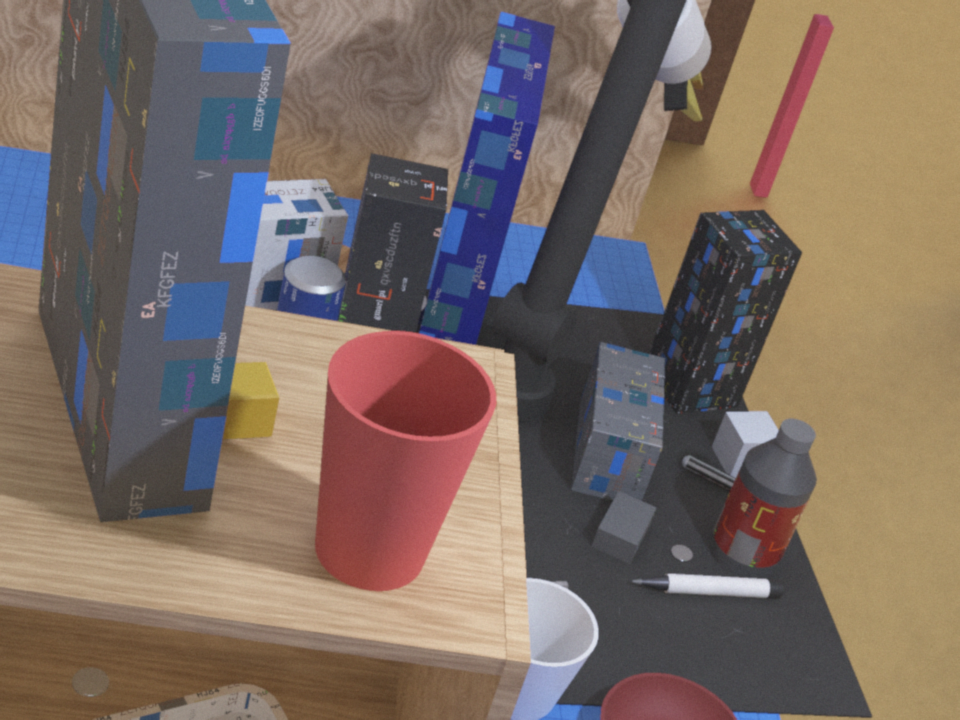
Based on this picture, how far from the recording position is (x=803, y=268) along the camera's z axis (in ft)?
11.32

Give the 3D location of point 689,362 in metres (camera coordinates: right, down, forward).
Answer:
(0.199, 0.002, 1.545)

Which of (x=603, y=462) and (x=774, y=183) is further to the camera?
(x=774, y=183)

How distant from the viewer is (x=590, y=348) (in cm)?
162.8

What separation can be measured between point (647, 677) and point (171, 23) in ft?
2.42

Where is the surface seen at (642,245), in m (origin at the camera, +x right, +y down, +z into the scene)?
(0.181, -0.128, 1.812)

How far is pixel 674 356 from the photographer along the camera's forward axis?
1.57m

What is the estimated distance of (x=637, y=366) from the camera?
149.4 centimetres

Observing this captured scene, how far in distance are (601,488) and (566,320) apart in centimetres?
15.3

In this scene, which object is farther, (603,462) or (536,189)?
(536,189)

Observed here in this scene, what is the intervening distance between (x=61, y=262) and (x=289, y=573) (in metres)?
0.21

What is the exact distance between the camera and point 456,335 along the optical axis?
1.48m

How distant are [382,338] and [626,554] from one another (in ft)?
2.03

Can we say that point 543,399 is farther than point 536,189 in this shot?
No

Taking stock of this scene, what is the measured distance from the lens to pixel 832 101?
163.14 inches

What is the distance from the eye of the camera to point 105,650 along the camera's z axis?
46.24 inches

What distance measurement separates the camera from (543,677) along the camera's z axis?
1.18 metres

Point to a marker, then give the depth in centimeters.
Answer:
[715,585], 137.2 centimeters
